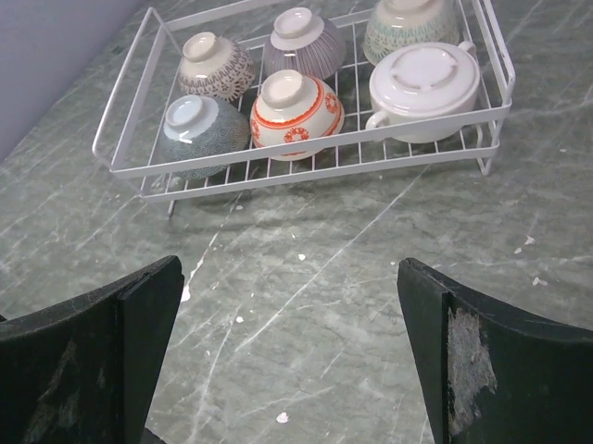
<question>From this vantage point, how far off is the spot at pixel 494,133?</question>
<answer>It's roughly 34.9 centimeters from the lens.</answer>
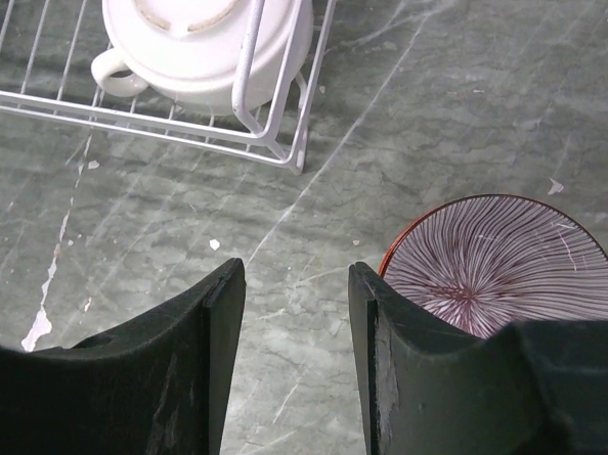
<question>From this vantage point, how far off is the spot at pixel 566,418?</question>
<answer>It's roughly 3.1 centimeters from the lens.</answer>
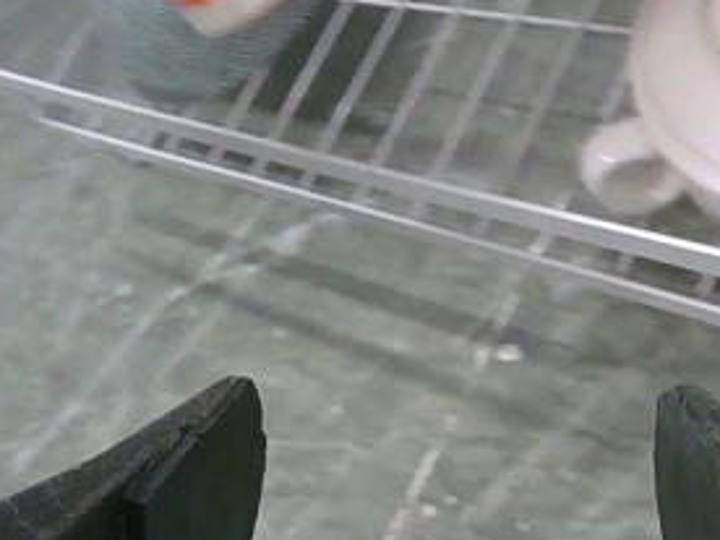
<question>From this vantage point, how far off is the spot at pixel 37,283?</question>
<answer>It's roughly 52.2 centimeters from the lens.</answer>
